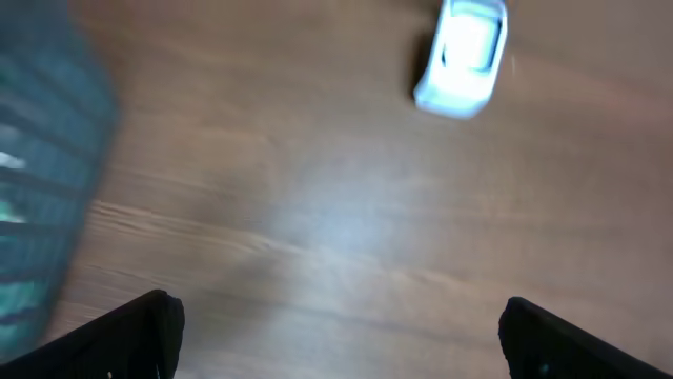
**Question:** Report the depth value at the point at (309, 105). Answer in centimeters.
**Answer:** I'd estimate 45.9 centimetres.

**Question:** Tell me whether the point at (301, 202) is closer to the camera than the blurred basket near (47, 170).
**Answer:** no

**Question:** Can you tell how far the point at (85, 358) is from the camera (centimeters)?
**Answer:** The depth is 6.4 centimetres.

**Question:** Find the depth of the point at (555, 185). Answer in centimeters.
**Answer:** That's 51.4 centimetres.

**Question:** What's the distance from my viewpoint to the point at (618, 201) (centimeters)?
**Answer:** I'd estimate 53.1 centimetres.

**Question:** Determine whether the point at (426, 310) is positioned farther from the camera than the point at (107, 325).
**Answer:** yes

